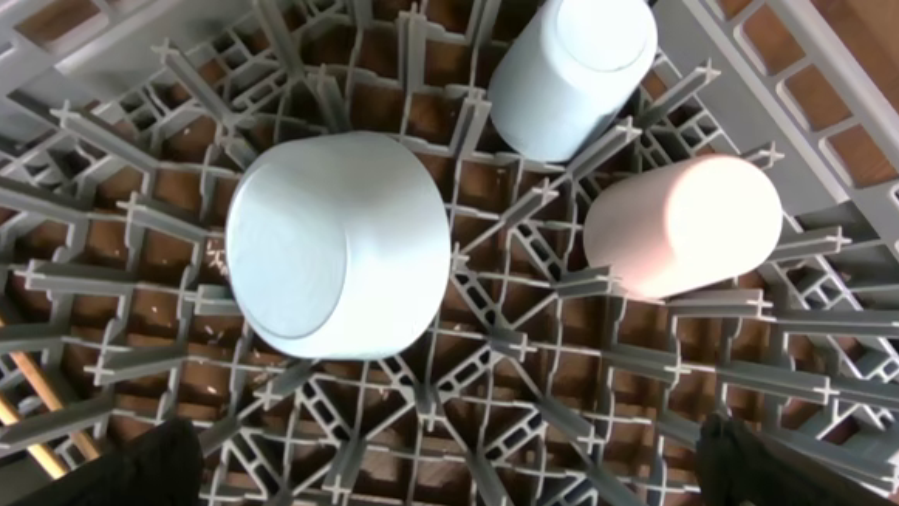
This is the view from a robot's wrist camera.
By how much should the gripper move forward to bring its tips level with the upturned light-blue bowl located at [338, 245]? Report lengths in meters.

0.121 m

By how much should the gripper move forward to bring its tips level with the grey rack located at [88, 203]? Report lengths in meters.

0.224 m

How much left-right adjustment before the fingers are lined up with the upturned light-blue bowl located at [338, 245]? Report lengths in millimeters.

42 mm left

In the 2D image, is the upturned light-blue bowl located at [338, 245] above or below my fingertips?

above

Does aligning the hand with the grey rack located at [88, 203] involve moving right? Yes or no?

no

